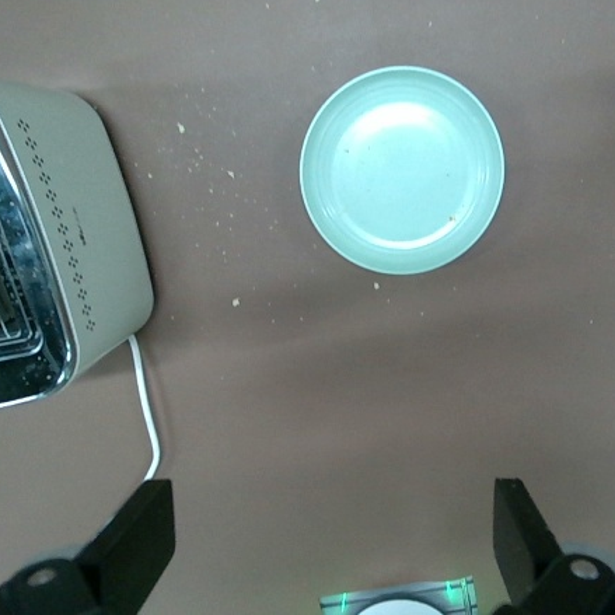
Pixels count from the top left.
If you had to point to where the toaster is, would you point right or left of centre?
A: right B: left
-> B
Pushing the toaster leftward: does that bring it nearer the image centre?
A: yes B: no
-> B
